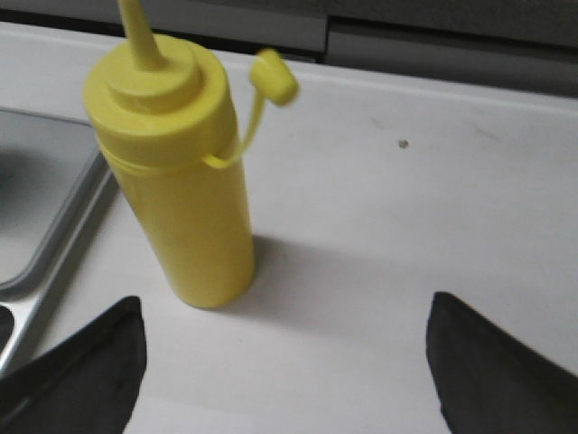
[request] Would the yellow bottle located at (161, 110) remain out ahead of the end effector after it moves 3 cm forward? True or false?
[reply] true
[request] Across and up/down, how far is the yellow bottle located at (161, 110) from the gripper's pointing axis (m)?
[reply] Move the gripper 0.052 m to the left and 0.045 m up.
